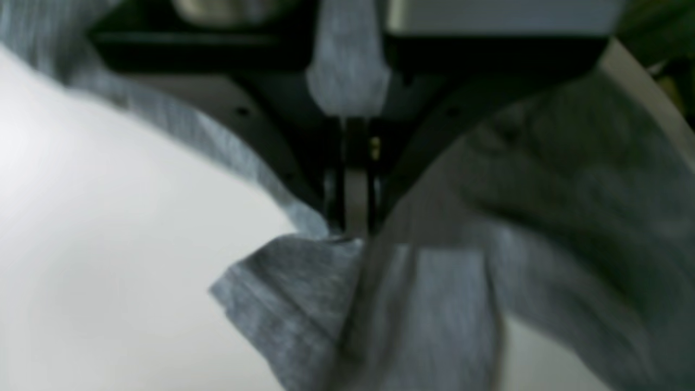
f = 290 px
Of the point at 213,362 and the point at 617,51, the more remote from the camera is the point at 617,51.
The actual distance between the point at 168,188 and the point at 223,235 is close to 0.035 meters.
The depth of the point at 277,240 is 0.148 meters.
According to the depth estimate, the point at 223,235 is 0.148 meters from the camera.
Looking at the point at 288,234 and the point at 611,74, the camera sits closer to the point at 288,234.
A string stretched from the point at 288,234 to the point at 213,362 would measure 0.070 meters.
